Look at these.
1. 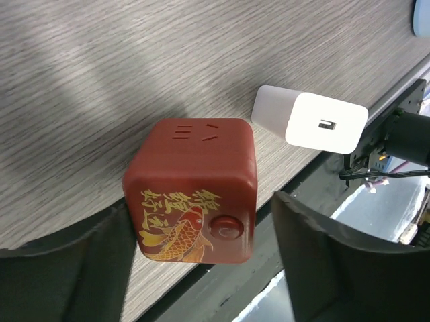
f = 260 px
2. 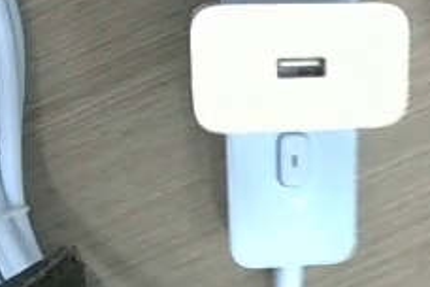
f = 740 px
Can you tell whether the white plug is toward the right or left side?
right
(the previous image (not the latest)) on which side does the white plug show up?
right
